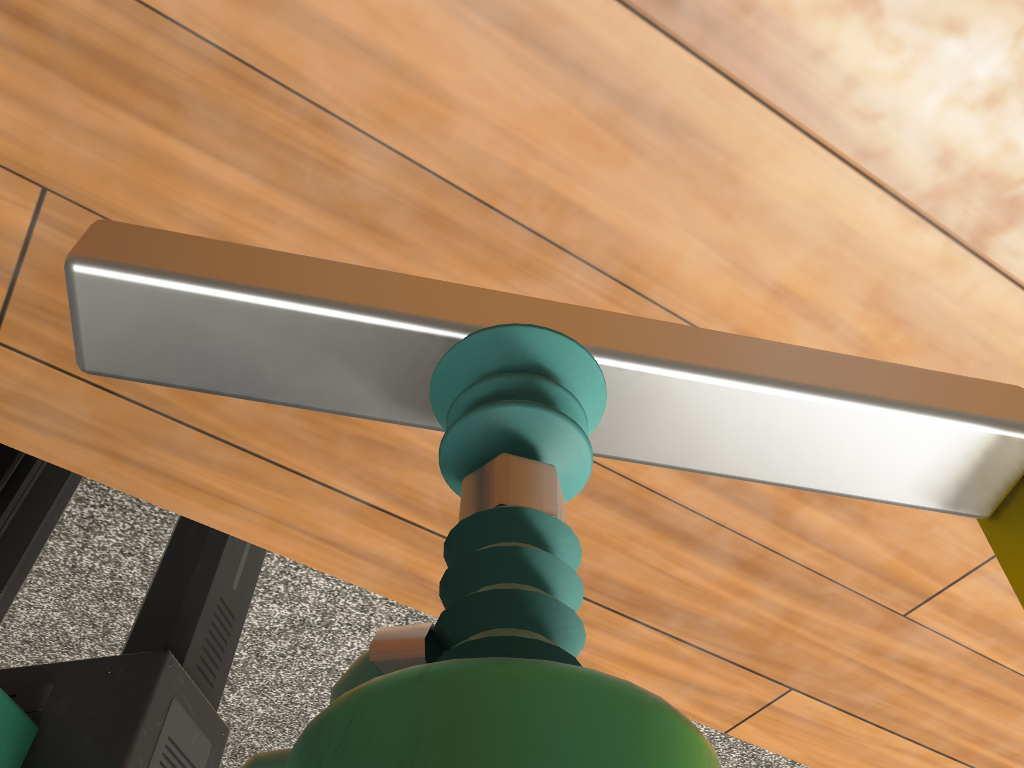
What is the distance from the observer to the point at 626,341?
0.124m

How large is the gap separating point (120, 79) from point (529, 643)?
0.515 metres

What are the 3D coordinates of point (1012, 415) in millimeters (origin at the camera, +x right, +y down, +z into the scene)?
(73, 5, 130)

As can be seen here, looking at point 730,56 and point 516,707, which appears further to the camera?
point 730,56

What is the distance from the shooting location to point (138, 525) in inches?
79.09

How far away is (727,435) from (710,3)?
1.338ft

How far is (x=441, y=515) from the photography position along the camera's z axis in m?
0.725

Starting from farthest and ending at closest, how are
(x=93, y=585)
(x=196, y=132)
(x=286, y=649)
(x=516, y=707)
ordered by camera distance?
(x=286, y=649), (x=93, y=585), (x=196, y=132), (x=516, y=707)

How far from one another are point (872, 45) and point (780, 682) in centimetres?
60.8

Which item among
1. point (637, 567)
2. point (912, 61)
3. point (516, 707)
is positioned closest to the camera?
point (516, 707)

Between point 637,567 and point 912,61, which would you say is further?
point 637,567

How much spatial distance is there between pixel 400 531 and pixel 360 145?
0.338m

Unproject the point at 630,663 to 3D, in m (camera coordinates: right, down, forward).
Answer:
(0.113, 0.266, 0.847)

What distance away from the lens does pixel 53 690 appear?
851mm

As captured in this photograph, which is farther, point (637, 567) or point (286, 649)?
point (286, 649)

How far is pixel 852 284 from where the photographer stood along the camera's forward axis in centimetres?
57.9

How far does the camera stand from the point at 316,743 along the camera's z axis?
7.1cm

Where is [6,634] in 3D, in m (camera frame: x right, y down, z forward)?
(-1.295, 0.642, 2.281)

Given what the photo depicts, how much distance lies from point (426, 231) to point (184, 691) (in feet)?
1.879

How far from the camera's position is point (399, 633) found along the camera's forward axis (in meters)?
0.094

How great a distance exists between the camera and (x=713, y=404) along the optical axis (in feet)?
0.413

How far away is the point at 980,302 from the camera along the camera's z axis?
0.585 meters

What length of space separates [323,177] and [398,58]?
0.290 ft
